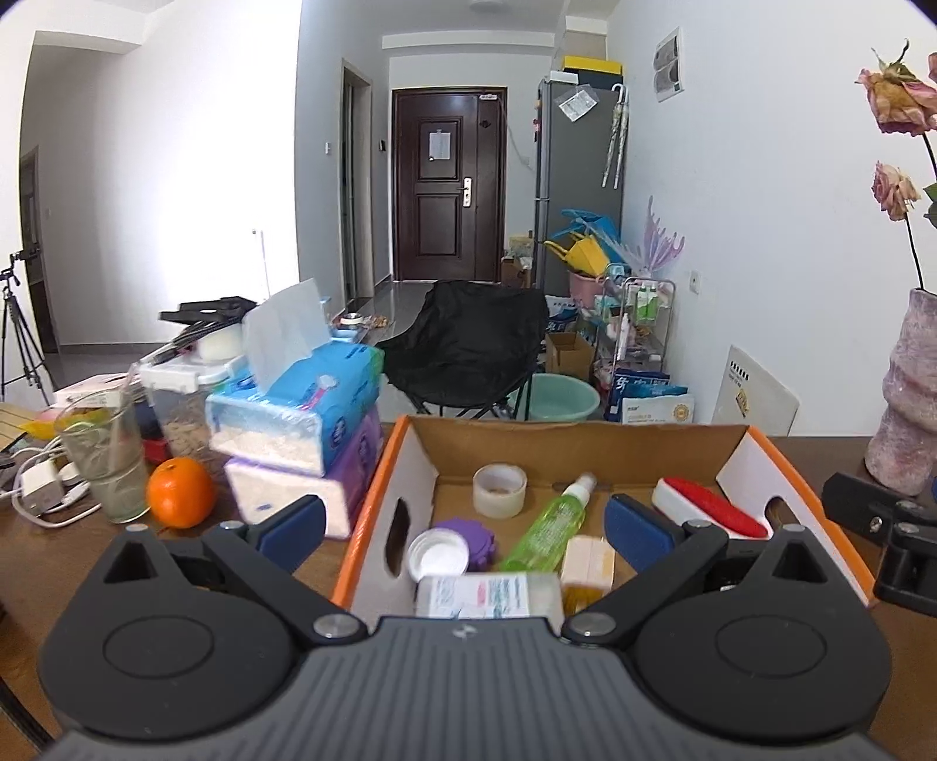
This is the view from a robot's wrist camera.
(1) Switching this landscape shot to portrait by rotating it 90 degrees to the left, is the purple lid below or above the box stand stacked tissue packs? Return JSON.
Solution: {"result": "above"}
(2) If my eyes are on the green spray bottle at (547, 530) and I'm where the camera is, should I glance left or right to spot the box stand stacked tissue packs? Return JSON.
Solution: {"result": "left"}
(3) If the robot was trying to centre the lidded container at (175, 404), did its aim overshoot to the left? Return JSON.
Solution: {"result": "no"}
